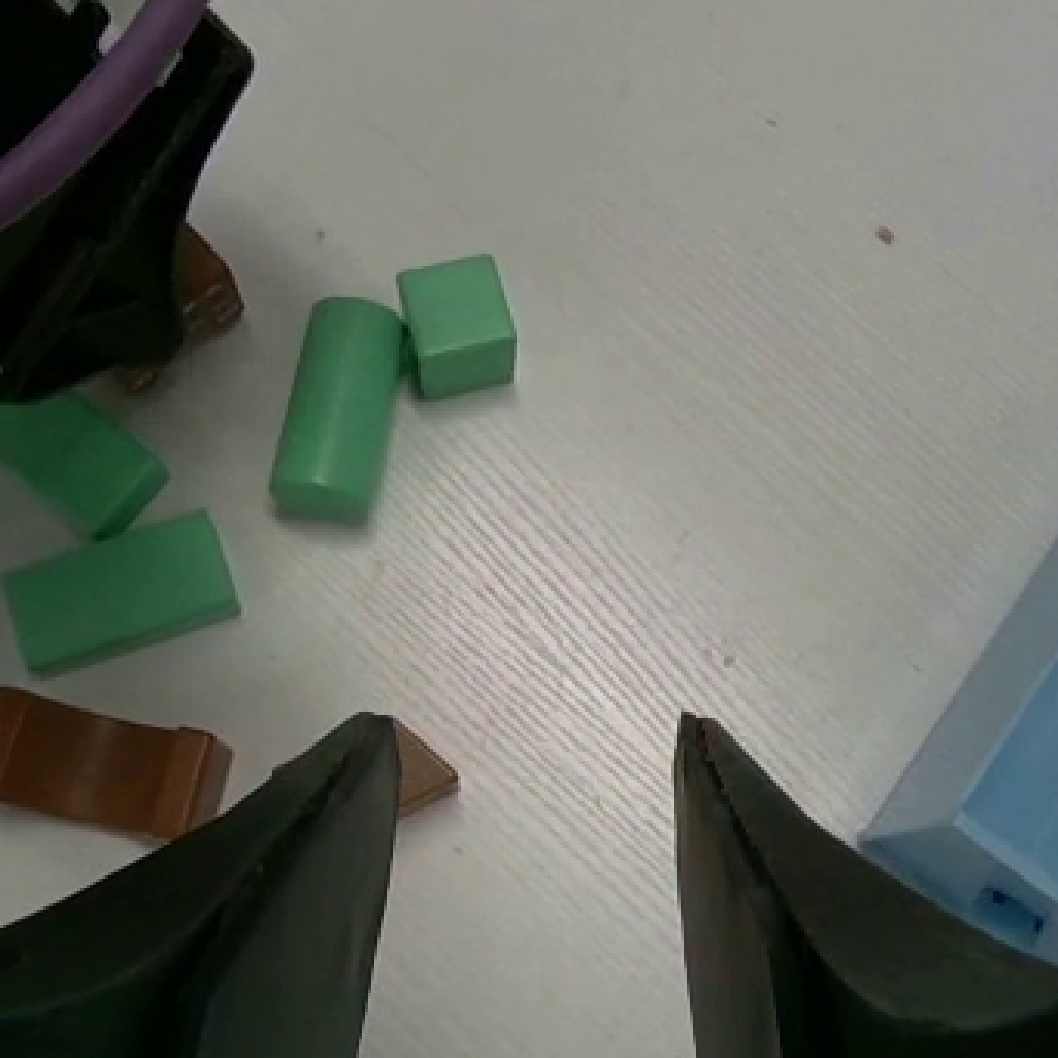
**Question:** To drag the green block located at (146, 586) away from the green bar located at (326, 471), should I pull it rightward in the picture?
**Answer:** No.

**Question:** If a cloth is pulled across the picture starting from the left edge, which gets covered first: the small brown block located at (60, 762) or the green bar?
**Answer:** The small brown block.

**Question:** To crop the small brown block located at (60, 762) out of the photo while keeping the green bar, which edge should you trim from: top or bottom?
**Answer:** Bottom.

